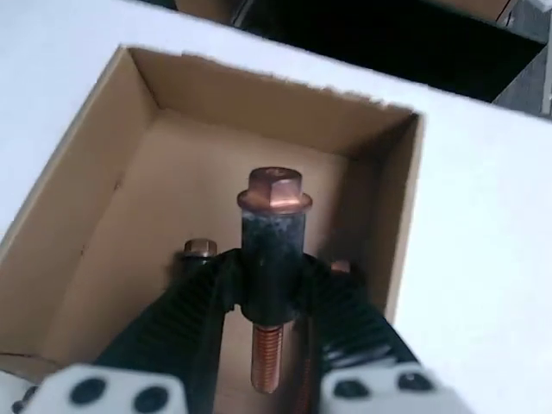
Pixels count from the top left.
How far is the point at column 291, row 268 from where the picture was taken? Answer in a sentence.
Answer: The camera sees the point at column 291, row 268 at a depth of 117mm.
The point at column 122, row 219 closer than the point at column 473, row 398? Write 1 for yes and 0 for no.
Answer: 0
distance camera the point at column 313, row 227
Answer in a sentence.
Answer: Measured from the camera, the point at column 313, row 227 is 207mm away.
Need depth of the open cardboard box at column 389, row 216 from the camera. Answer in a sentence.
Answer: Relative to the camera, the open cardboard box at column 389, row 216 sits at a depth of 174mm.
